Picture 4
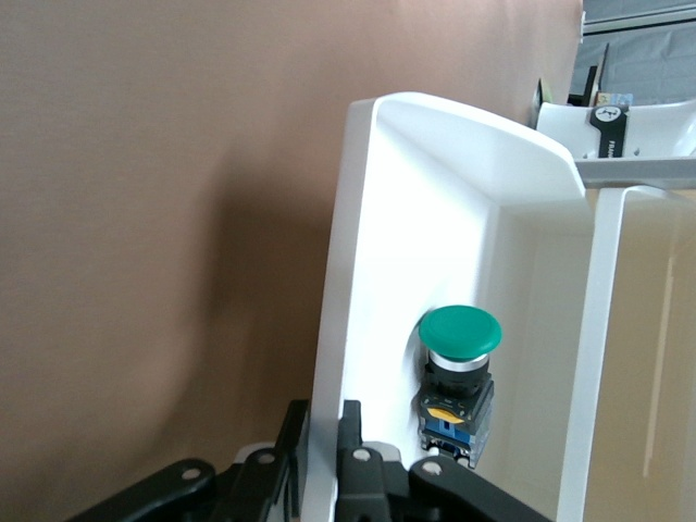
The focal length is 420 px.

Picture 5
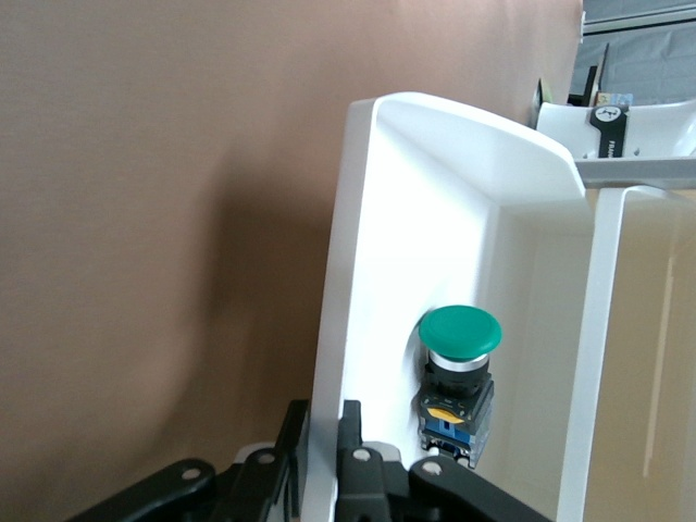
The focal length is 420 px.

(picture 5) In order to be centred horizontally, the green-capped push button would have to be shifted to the left.
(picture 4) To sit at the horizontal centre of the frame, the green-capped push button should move left.
